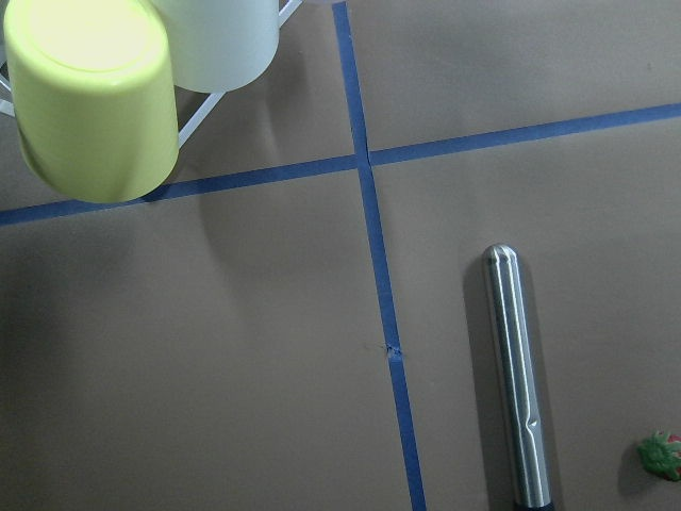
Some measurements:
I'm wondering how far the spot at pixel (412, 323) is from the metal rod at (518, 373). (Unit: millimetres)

76 millimetres

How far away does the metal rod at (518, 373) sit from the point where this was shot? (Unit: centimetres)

32.4 centimetres

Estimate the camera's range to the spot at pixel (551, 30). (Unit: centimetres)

33.7 centimetres

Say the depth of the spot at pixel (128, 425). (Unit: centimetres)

33.8 centimetres

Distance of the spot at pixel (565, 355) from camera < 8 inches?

No

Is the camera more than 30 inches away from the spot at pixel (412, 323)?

No

